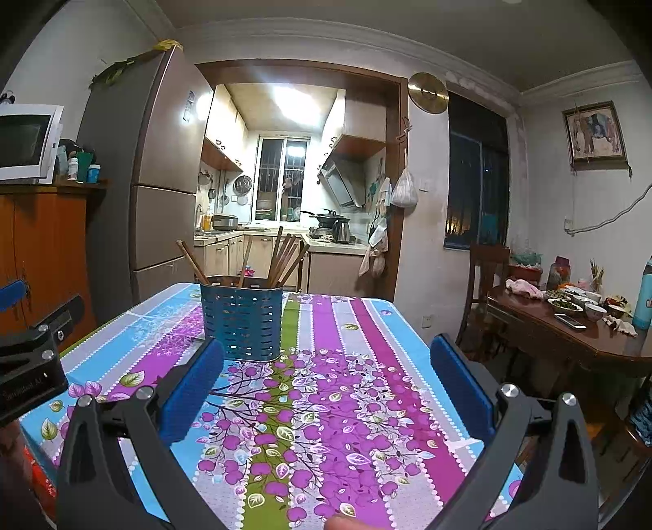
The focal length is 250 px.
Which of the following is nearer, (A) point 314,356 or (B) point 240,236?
(A) point 314,356

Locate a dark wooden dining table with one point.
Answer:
(570,338)

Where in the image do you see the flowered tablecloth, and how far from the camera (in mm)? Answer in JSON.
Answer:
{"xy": [346, 391], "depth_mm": 371}

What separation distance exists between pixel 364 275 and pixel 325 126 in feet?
6.834

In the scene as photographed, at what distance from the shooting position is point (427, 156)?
154.5 centimetres

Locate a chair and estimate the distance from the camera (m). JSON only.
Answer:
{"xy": [486, 282], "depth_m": 1.742}

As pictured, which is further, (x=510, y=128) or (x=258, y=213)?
(x=258, y=213)

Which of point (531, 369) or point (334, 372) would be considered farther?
point (531, 369)

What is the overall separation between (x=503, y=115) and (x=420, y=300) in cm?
203.6

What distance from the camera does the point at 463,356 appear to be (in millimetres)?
86

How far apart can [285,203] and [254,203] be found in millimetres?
487

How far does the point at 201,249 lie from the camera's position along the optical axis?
1.748 meters

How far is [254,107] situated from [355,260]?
2284 mm

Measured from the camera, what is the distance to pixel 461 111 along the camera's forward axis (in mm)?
1603

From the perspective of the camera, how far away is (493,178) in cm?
177.5

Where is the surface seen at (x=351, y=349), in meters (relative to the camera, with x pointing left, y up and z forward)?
(-0.050, -0.167, 0.511)

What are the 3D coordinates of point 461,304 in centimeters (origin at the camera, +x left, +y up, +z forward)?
(-110.4, -28.5, 183.5)

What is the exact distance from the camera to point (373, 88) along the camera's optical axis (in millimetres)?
1547

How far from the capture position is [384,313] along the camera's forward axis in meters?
0.734

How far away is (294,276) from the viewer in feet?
10.986
